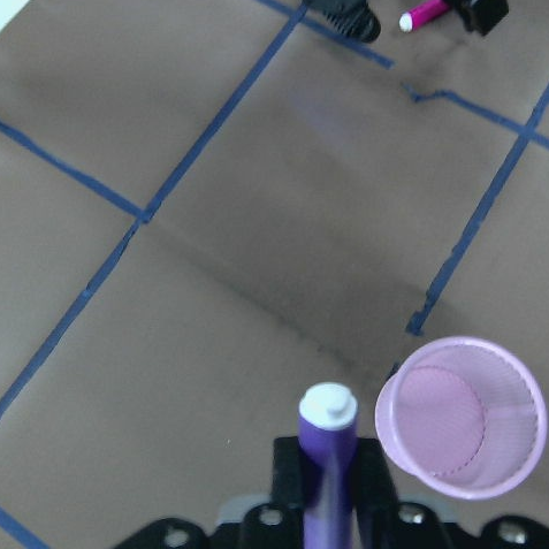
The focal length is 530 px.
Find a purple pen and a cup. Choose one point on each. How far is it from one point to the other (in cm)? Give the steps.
Purple pen: at (325, 458), depth ~ 14.4 cm
Cup: at (460, 458), depth ~ 38.3 cm
Offset across the image ~ 14.0 cm
Depth offset = 38.3 - 14.4 = 23.9 cm
Distance = sqrt(offset across the image**2 + depth offset**2) = sqrt(14.0**2 + 23.9**2) = 27.7 cm
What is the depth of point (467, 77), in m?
0.486
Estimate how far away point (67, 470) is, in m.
0.397
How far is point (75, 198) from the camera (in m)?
0.461
